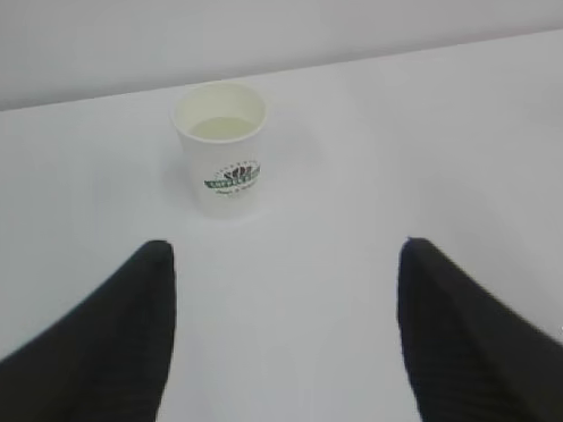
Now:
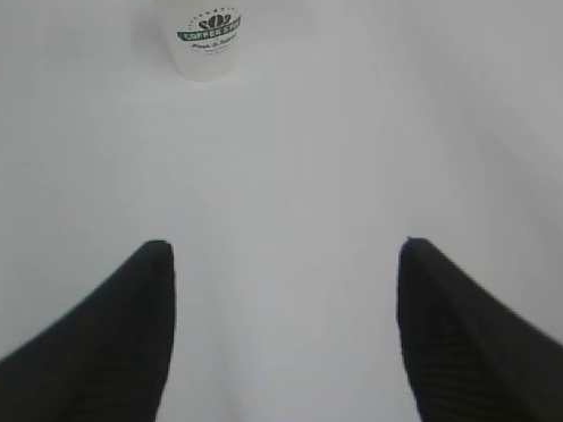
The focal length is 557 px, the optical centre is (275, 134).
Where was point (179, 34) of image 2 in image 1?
[206, 183]
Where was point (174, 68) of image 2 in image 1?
[200, 209]
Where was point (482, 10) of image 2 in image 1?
[480, 154]
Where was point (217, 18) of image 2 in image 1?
[240, 170]
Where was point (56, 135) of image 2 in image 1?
[92, 275]
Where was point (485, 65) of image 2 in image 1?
[484, 207]
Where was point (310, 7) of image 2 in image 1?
[323, 151]
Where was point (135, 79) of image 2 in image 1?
[165, 220]
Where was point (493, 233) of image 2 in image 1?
hidden
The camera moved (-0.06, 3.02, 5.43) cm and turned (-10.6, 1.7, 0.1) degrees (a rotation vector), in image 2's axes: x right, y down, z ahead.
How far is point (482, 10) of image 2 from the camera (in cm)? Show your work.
Same point in image 1: (480, 154)
Lens distortion: small
With the camera's turn undone = (480, 154) rotated by (10.6, -1.7, -0.1) degrees = (463, 50)
Shift in y = 50 − 10 = 40 px
Pixels from centre = 50 − 134 = -84 px
Depth = (focal length × move down − pixels from centre × move ahead) / shift = (557 × 3.02 − (-84) × 5.43) / 40 = (1682.14 − (-456.12)) / 40 = 2138.26 / 40 = 53.5 cm
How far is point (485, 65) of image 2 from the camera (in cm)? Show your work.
Same point in image 1: (484, 207)
Lens distortion: small
With the camera's turn undone = (484, 207) rotated by (10.6, -1.7, -0.1) degrees = (464, 103)
Shift in y = 103 − 65 = 38 px
Pixels from centre = 103 − 134 = -31 px
Depth = (focal length × move down − pixels from centre × move ahead) / shift = (557 × 3.02 − (-31) × 5.43) / 38 = (1682.14 − (-168.33)) / 38 = 1850.47 / 38 = 48.7 cm
